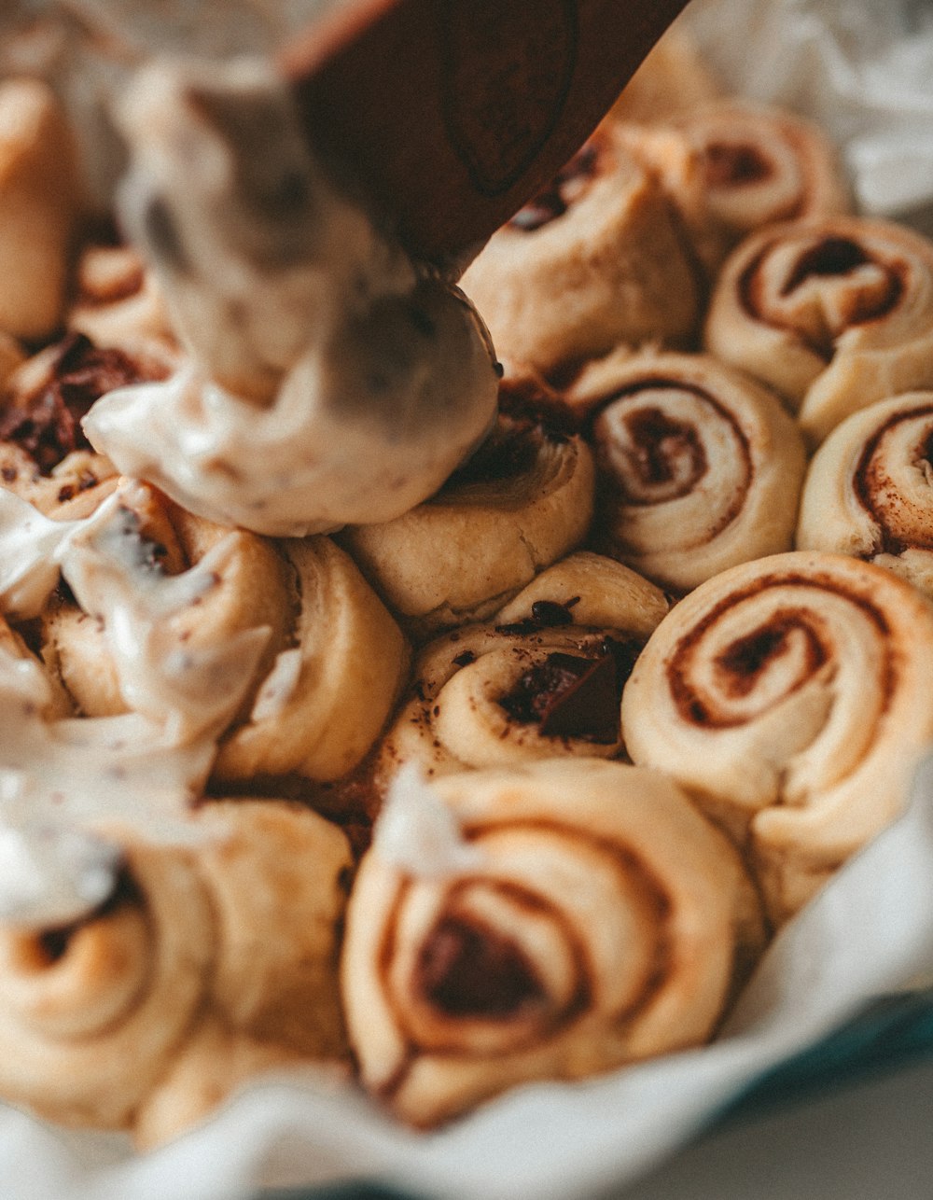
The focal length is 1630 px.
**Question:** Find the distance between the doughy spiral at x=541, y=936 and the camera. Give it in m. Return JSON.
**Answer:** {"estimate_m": 0.248}

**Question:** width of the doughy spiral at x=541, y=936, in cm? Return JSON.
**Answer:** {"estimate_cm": 6.5}

